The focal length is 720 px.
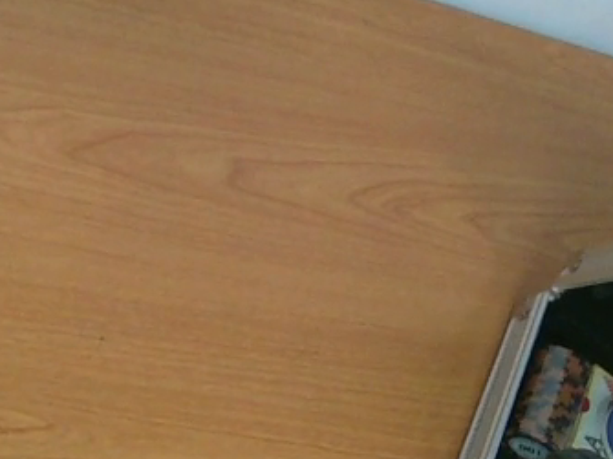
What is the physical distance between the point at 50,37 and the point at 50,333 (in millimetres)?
200

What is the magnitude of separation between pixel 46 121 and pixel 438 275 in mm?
291

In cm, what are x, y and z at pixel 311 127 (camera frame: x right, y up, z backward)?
(0.3, 7.4, -52.7)

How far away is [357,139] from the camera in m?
0.54

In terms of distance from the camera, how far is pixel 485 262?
21.76 inches

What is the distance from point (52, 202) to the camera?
0.42m

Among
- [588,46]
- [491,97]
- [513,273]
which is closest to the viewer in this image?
[513,273]

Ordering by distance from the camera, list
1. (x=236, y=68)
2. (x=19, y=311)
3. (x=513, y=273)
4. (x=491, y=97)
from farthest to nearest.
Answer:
(x=491, y=97) > (x=513, y=273) > (x=236, y=68) > (x=19, y=311)

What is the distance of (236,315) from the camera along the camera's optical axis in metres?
0.45

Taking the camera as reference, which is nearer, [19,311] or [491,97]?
[19,311]

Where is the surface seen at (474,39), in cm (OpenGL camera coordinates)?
(14.1, 16.2, -63.5)

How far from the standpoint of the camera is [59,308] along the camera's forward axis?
0.40 m

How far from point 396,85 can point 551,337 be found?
21.9cm

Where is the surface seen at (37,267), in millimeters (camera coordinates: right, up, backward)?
(-157, -23, -403)

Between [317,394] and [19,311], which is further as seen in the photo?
[317,394]

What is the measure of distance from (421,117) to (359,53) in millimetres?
70

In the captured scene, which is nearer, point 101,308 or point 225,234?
point 101,308

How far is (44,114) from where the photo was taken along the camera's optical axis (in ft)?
1.44

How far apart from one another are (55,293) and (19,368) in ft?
0.16

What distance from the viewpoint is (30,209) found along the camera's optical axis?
1.352ft

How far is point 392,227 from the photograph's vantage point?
52.7 centimetres

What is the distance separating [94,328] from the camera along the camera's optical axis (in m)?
0.41

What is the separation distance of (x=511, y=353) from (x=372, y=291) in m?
0.10
